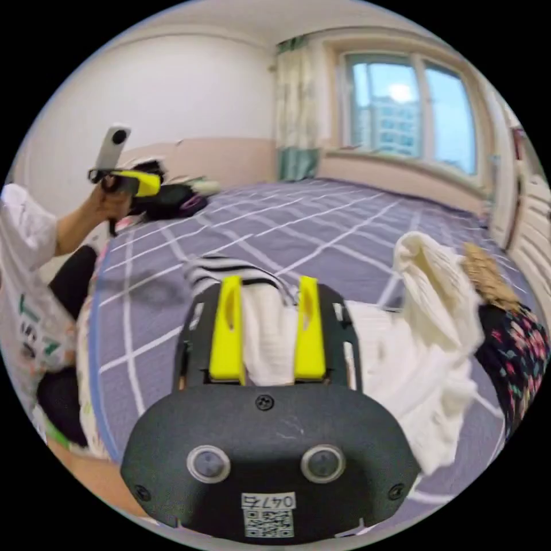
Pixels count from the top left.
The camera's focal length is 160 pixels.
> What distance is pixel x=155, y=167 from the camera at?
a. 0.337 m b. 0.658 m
b. 0.658 m
